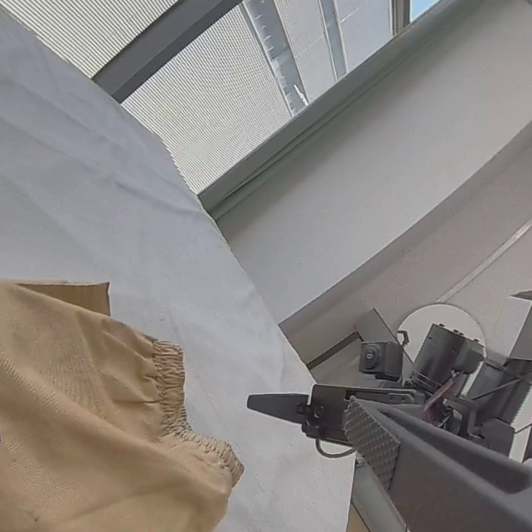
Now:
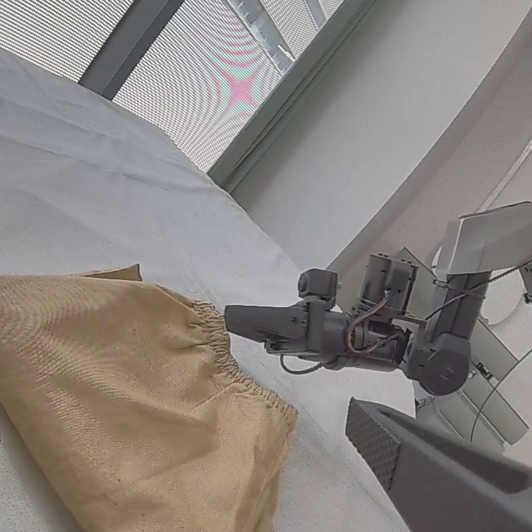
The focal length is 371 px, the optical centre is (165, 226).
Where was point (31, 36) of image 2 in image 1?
[56, 22]
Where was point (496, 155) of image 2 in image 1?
[482, 237]
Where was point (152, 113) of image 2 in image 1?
[155, 126]
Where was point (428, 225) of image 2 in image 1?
[402, 293]
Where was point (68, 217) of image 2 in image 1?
[49, 217]
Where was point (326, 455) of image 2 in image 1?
[258, 510]
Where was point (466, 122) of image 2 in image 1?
[460, 200]
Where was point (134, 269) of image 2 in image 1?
[103, 287]
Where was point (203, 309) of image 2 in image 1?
[165, 343]
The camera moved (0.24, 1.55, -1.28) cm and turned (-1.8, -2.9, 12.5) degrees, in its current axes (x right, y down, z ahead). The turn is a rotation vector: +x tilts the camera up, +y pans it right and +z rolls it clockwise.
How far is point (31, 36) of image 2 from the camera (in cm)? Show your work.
Same point in image 1: (56, 22)
Lens distortion: too large to triangulate
Depth ≈ 118.9 cm
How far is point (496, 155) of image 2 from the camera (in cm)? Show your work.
Same point in image 1: (482, 237)
Lens distortion: too large to triangulate
Depth ≈ 200.5 cm
